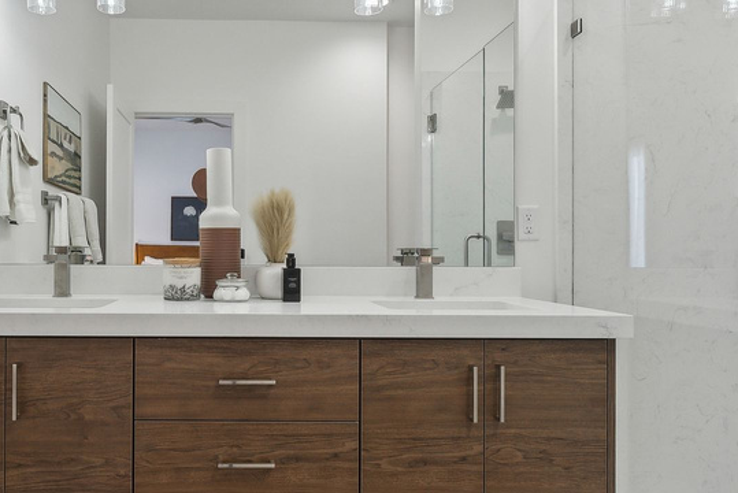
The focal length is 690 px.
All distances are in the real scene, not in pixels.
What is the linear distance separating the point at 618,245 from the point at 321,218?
86 cm

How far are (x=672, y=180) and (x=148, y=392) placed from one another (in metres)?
1.47

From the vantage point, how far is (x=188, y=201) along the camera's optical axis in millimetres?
2111

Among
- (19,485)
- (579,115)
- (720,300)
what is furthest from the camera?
(579,115)

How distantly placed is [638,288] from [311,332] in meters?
1.04

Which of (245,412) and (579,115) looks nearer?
(245,412)

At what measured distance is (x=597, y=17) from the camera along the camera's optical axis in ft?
7.26

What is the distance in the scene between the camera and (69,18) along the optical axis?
2.04 meters

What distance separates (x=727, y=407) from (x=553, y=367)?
0.48 metres

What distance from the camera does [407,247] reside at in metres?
2.24

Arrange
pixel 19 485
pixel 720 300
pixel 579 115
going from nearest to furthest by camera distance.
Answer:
pixel 19 485 → pixel 720 300 → pixel 579 115

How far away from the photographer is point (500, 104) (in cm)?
230

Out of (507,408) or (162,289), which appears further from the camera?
(162,289)

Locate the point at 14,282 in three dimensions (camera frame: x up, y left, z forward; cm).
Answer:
(-12, 110, 200)

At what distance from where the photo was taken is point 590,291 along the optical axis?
225 cm

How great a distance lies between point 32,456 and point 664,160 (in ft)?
5.82

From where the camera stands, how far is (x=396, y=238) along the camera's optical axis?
2.24m

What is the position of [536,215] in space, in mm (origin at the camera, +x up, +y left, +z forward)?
(102, -507, 2327)

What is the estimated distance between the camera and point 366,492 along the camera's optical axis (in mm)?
1590

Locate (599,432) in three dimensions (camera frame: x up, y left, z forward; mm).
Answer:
(-411, -495, 1695)

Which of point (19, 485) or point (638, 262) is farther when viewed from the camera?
point (638, 262)

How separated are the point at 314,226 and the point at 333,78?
47 cm

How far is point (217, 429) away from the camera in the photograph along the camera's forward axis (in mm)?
1528
